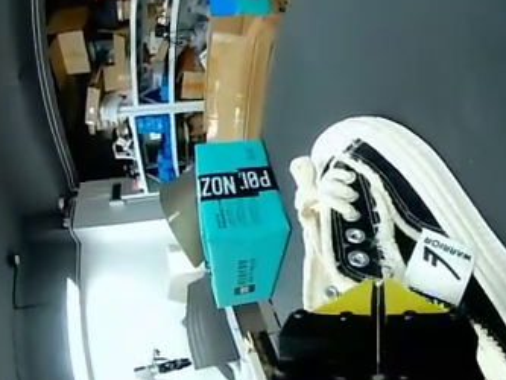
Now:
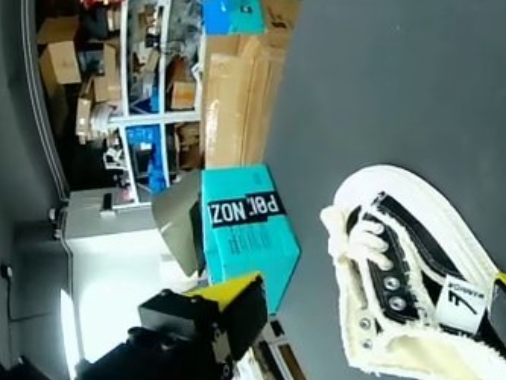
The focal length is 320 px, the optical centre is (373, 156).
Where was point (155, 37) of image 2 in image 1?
[165, 27]
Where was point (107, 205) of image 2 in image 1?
[116, 195]
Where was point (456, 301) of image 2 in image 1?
[433, 261]
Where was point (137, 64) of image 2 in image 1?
[147, 55]
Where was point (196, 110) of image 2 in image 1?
[205, 99]
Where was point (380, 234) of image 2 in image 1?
[351, 183]
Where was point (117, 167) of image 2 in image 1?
[127, 157]
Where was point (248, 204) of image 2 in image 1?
[239, 178]
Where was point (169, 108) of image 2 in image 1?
[179, 98]
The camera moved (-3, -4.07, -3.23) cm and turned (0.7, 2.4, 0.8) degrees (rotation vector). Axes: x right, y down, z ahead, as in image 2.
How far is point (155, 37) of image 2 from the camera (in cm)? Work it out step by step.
Same point in image 1: (165, 27)
Lens distortion: too large to triangulate
Estimated depth ≈ 205.5 cm
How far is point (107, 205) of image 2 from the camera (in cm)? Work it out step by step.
Same point in image 1: (116, 195)
Lens distortion: too large to triangulate
Estimated depth ≈ 278.8 cm
